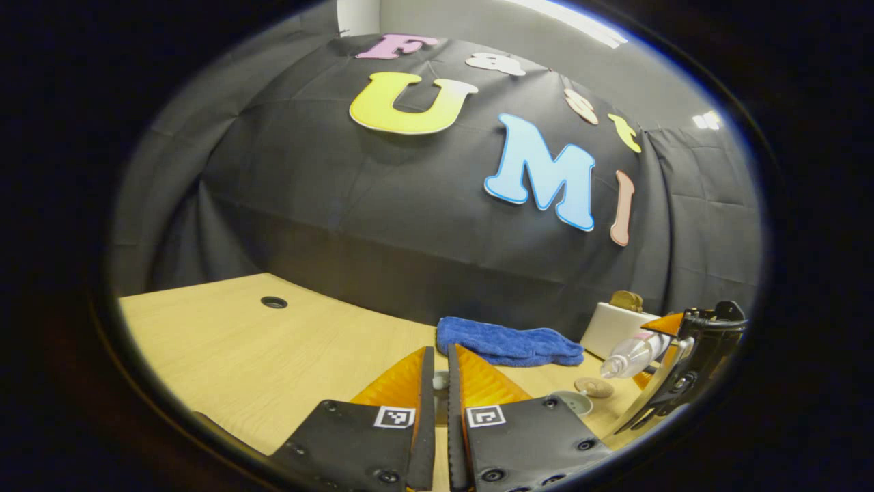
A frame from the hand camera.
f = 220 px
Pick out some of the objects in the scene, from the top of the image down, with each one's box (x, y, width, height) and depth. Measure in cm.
yellow letter U: [350, 72, 128, 63], 45.1 cm
blue letter M: [484, 113, 111, 118], 53.7 cm
blue towel: [436, 317, 147, 50], 39.7 cm

